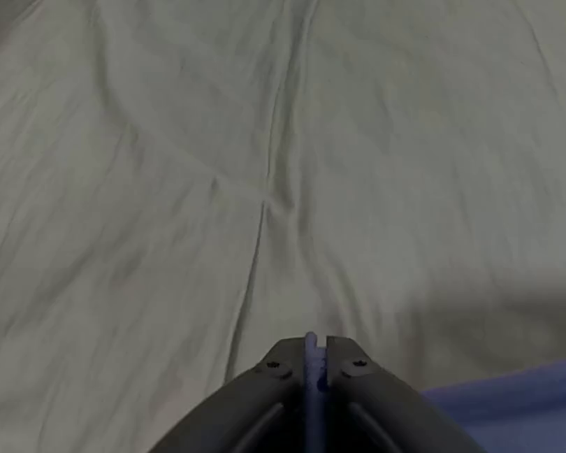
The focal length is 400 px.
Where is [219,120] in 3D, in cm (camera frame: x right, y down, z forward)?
(-5.2, -8.5, 31.1)

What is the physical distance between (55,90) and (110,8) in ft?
0.487

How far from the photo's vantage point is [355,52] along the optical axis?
1.164 ft

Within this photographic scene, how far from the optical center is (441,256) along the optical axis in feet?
0.824

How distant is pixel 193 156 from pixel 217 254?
3.31 inches

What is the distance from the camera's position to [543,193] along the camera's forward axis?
0.274 m

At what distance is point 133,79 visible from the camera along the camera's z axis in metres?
0.339

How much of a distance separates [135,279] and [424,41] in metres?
0.353

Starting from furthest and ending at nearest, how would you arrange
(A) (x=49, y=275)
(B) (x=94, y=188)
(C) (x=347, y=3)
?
(C) (x=347, y=3)
(B) (x=94, y=188)
(A) (x=49, y=275)

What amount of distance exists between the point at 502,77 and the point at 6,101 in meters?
0.510

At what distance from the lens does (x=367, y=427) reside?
76 mm

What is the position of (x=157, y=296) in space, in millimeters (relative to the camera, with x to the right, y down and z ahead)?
(-79, 45, 241)

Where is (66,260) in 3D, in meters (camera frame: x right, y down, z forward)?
(-0.150, 0.027, 0.253)

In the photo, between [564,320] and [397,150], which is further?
[397,150]

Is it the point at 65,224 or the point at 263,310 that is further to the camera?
the point at 65,224

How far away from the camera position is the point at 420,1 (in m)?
0.409

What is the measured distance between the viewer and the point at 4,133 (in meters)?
0.312

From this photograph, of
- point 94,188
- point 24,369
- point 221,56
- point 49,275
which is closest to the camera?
point 24,369

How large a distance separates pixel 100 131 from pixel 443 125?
289mm

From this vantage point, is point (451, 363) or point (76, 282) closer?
point (451, 363)

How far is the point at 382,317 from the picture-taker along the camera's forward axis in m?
0.233

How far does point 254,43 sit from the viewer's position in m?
0.362

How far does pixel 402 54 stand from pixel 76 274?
0.345m
